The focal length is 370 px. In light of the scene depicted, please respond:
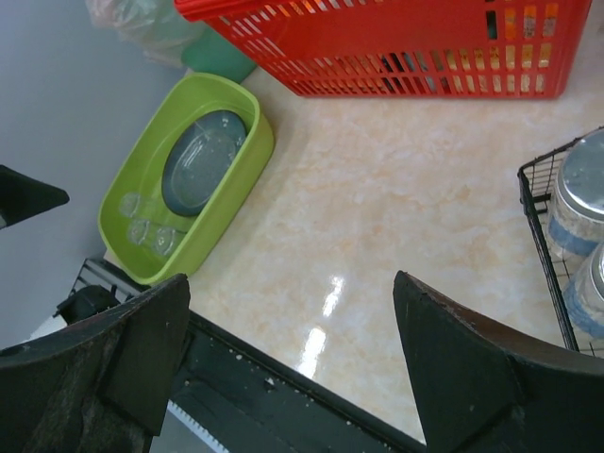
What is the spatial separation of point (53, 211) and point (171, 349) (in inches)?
30.79

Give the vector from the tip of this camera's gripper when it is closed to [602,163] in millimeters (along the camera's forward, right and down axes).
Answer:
(65, 179, -59)

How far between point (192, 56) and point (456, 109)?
43.6 centimetres

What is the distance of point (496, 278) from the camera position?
0.392 m

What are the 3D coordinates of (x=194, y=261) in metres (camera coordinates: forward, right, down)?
(0.600, -0.174, 0.052)

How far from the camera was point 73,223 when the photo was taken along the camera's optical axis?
78.5cm

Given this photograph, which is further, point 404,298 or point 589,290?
point 589,290

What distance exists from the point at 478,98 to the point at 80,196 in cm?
77.1

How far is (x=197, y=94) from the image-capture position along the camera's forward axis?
2.336ft

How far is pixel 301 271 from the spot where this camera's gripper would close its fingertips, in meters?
0.376

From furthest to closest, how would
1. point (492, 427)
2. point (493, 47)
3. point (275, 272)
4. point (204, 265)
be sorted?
point (204, 265) > point (275, 272) > point (493, 47) > point (492, 427)

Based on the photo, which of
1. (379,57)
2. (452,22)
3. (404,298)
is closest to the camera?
(404,298)

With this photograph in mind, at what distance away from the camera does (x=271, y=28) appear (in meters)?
0.441

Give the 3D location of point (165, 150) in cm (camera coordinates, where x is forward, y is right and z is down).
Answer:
(74.3, -27.5, -15.9)

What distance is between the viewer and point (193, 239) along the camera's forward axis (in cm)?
56.2

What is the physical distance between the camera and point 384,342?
43.4 cm

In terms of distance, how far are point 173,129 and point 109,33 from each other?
0.249 meters

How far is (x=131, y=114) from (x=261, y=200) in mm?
443

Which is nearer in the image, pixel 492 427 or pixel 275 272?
pixel 492 427

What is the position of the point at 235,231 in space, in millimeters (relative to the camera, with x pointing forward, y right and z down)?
(613, -110, 3)

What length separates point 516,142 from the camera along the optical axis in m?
0.424

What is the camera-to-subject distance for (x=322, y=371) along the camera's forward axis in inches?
18.21

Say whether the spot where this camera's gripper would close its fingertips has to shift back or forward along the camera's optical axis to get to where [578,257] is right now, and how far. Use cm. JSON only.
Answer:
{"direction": "forward", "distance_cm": 13.5}

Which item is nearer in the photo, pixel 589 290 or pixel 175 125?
pixel 589 290

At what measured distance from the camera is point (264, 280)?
551 millimetres

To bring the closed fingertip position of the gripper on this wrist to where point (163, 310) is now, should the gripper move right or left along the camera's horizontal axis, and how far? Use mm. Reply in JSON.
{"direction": "left", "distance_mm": 40}

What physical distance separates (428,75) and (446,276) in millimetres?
239
